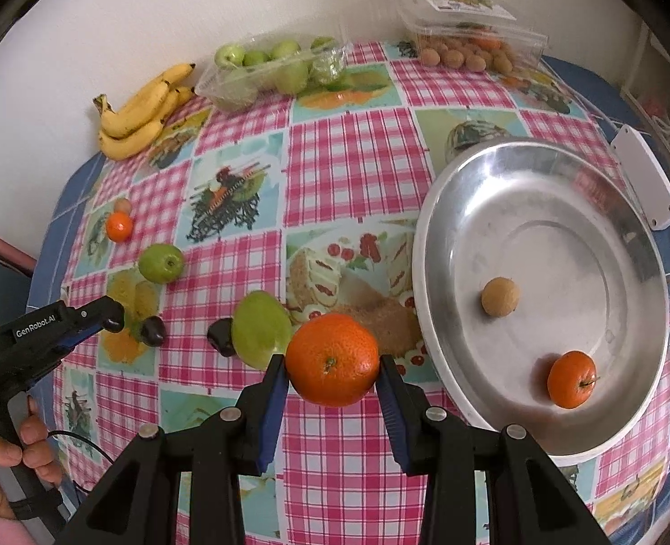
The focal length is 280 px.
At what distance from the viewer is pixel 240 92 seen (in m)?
0.253

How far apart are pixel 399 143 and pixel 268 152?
0.125m

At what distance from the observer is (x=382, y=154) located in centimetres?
21.9

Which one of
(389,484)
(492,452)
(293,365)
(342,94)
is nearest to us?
(492,452)

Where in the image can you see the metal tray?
[637,238]

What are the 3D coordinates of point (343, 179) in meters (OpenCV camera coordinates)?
(0.007, -0.077, 0.219)

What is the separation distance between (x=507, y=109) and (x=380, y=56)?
0.184 m

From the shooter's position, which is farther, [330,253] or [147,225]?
[147,225]

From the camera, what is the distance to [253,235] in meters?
0.218

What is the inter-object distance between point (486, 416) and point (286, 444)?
12.7 centimetres

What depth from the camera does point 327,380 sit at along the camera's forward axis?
98 millimetres

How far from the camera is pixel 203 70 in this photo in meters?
0.328

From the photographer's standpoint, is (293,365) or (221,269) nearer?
(293,365)

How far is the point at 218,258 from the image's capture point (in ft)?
0.721

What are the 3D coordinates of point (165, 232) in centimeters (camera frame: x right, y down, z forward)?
(-17.6, -4.4, 24.9)

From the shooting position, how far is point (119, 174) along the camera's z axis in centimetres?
33.3

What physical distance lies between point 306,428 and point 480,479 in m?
0.123

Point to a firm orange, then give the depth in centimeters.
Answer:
(331, 359), 9.9 centimeters

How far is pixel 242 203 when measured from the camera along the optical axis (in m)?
0.235
